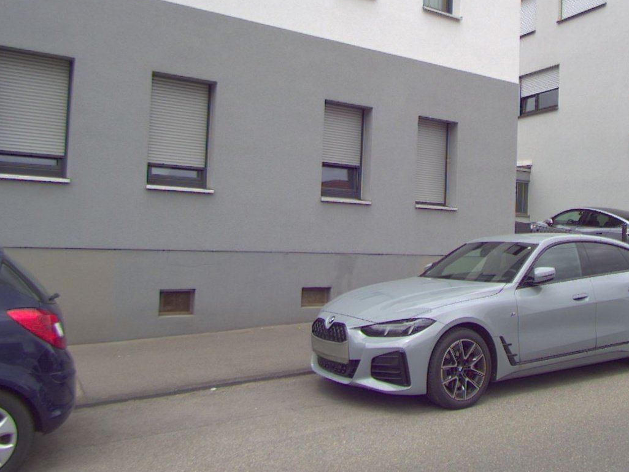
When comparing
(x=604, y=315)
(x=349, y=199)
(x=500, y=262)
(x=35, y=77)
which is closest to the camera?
(x=604, y=315)

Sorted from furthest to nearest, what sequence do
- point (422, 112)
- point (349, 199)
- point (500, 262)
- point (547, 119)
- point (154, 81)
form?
point (547, 119) > point (422, 112) > point (349, 199) > point (154, 81) > point (500, 262)

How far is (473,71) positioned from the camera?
10.6 metres

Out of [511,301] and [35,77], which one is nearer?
[511,301]

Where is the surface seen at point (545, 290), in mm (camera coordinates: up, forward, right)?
(-508, 5653, 2226)

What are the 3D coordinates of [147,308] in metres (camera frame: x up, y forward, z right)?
(-0.90, 8.20, -2.15)

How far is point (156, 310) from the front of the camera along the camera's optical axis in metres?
8.32

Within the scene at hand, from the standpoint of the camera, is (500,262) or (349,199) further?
(349,199)

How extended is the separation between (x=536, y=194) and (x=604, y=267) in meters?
14.1

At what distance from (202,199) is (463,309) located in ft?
14.7

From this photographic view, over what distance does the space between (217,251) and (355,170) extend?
8.71 ft

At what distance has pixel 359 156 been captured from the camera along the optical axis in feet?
32.3

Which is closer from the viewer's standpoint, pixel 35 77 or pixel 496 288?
pixel 496 288

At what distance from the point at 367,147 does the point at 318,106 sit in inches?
41.0

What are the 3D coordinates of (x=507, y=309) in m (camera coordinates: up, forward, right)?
(-0.65, 5.44, 1.78)

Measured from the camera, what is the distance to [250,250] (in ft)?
29.0

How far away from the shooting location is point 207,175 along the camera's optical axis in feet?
28.2

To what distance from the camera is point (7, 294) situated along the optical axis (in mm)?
4071

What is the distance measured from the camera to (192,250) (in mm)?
8474

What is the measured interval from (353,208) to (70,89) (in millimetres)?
4256

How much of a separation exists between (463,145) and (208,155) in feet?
15.1

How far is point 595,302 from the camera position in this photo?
19.5 feet

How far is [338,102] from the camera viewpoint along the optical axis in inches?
382
